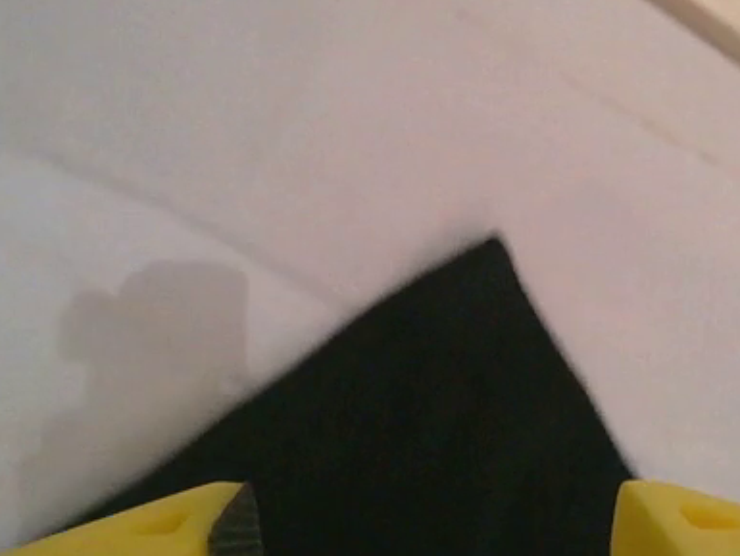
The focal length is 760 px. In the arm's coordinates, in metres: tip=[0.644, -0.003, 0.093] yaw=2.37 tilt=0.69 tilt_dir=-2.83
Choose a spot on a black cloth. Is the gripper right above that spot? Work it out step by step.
Black cloth: at (441, 433)
Where the gripper would land: (328, 460)
Error right in the image ≈ 0.023 m
Error up in the image ≈ 0.005 m
Image right, in the arm's axes = (cos(yaw), sin(yaw)) = (cos(2.37), sin(2.37)) = (-0.717, 0.697)
Image up, in the arm's axes = (-sin(yaw), cos(yaw)) = (-0.697, -0.717)
Move = error right × image right + error up × image up = 0.023 × (-0.717, 0.697) + 0.005 × (-0.697, -0.717) = (-0.020, 0.012) m
Goal = tip + move = (0.644, -0.003) + (-0.020, 0.012) = (0.624, 0.009) m
Distance to move = √((-0.020)² + 0.012²) = 0.023 m
Lined up (within 0.02 m)? 0.023 ≥ 0.02, so no
